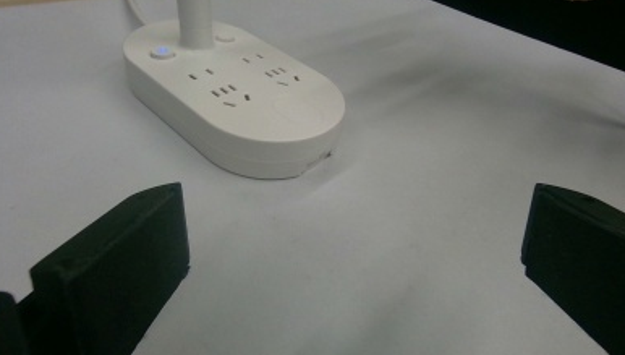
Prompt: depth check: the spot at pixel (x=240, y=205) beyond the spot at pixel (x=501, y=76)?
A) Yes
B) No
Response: B

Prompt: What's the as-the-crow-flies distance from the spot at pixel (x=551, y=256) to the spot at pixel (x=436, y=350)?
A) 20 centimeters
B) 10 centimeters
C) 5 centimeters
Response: B

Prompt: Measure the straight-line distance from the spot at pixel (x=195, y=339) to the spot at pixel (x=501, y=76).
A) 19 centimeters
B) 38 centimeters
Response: B

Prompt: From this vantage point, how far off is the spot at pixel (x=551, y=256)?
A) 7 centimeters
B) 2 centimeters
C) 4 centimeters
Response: A

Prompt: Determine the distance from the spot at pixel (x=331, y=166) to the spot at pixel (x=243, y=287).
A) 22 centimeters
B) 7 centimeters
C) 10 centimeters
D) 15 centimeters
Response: C

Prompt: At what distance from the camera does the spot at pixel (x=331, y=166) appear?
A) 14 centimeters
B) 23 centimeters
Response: B

